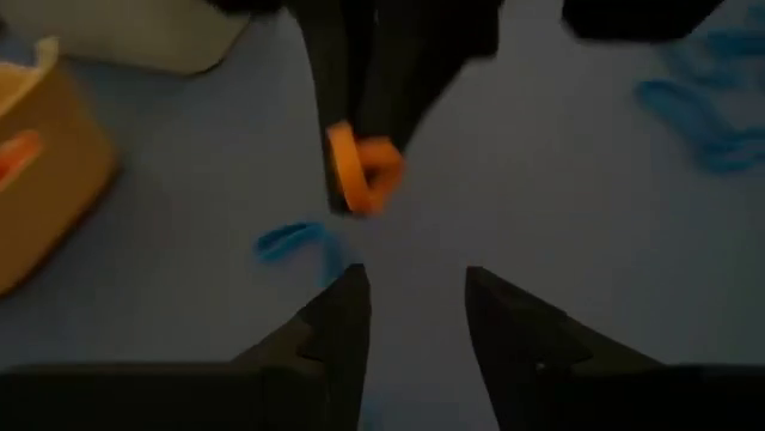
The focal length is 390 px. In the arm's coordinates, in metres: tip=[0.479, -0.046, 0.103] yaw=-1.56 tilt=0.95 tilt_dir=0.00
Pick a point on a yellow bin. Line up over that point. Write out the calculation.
Yellow bin: at (56, 150)
Where the gripper would land: (404, 370)
Error right in the image ≈ -0.183 m
Error up in the image ≈ 0.098 m
Image right, in the arm's axes = (cos(yaw), sin(yaw)) = (cos(-1.56), sin(-1.56)) = (0.011, -1.000)
Image up, in the arm's axes = (-sin(yaw), cos(yaw)) = (1.000, 0.011)
Move = error right × image right + error up × image up = -0.183 × (0.011, -1.000) + 0.098 × (1.000, 0.011) = (0.096, 0.184) m
Target = tip + move = (0.479, -0.046) + (0.096, 0.184) = (0.575, 0.138) m
Length of the move = √(0.096² + 0.184²) = 0.208 m
Lined up to begin with (within 0.02 m)? 0.208 ≥ 0.02, so no
